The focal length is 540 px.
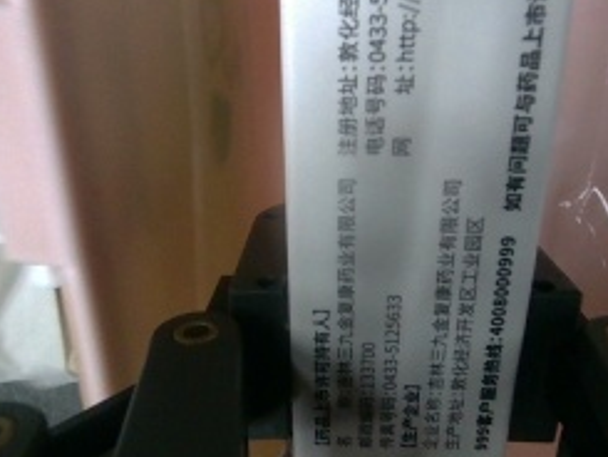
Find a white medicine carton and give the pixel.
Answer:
(423,150)

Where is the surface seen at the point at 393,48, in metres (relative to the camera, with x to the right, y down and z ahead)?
(0.010, -0.020, 0.059)

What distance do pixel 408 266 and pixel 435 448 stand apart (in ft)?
0.096

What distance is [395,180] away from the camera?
0.066 meters

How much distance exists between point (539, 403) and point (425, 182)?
0.040 meters

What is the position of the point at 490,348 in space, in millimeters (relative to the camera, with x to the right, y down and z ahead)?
(26, 17, 73)

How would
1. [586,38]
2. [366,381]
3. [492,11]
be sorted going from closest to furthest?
[492,11] < [366,381] < [586,38]

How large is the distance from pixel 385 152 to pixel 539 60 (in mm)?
20

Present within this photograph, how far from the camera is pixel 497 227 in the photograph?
0.218 feet

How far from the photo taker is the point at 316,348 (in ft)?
0.248

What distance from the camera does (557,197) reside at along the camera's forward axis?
186 millimetres

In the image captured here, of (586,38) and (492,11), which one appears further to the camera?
(586,38)

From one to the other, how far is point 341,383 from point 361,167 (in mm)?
32

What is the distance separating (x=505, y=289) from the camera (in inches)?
2.75

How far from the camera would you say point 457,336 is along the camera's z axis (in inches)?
2.88

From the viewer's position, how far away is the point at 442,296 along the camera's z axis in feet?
0.234

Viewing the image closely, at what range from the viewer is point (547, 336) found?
76 mm

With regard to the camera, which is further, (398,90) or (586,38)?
(586,38)
